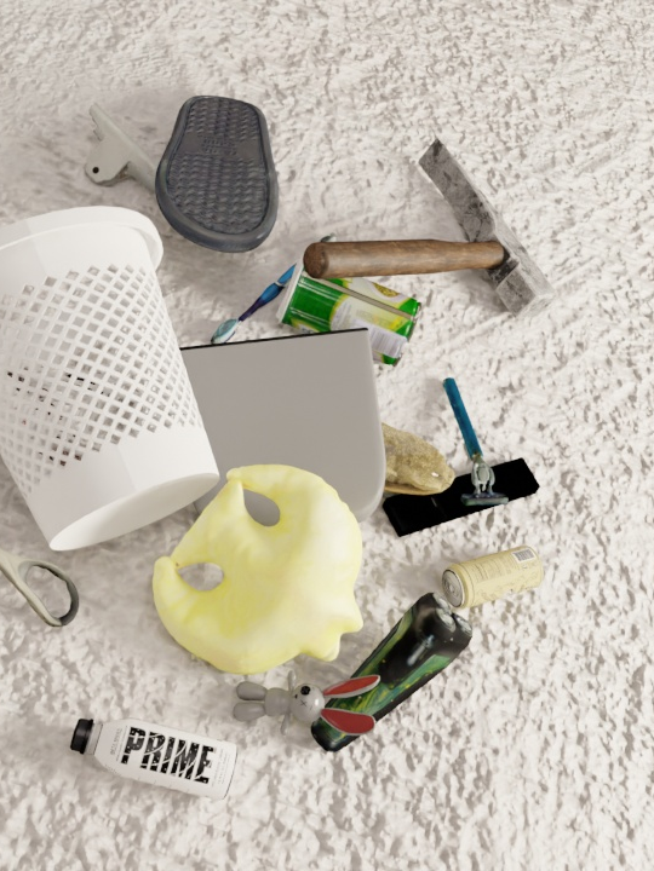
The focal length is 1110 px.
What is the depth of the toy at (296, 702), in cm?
82.9
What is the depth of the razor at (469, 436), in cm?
100.6
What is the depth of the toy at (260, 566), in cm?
84.5
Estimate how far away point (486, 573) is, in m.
0.922
